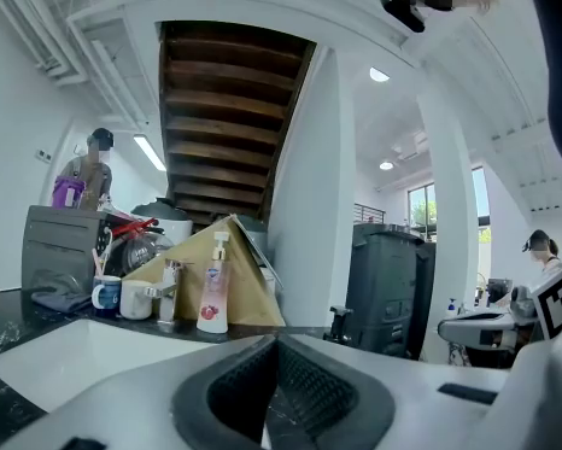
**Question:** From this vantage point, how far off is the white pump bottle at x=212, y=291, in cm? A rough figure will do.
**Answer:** Looks like 41 cm.

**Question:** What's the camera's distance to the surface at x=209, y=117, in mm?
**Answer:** About 1653 mm from the camera.

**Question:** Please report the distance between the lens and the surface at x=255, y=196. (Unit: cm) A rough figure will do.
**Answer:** 235 cm or so.

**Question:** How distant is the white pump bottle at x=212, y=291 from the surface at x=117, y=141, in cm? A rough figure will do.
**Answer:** I'd say 325 cm.

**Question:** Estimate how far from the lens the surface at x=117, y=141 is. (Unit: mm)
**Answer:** I'd estimate 2140 mm.

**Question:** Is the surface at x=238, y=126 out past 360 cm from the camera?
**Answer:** no

